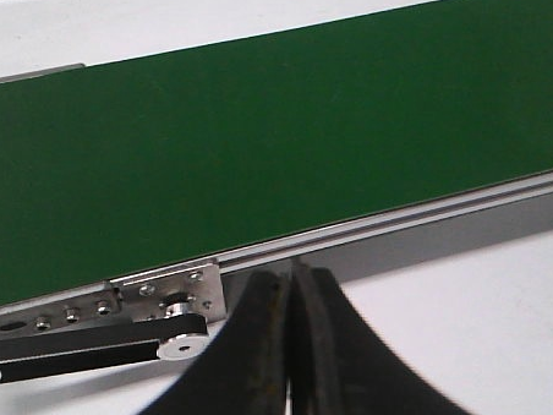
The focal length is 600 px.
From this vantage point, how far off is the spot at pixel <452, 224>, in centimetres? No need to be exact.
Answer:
39 centimetres
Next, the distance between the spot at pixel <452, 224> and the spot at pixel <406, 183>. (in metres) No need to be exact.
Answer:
0.08 metres
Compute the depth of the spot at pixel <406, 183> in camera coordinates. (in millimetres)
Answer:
322 millimetres
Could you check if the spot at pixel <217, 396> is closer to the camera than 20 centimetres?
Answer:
yep
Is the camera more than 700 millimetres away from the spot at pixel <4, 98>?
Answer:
nope
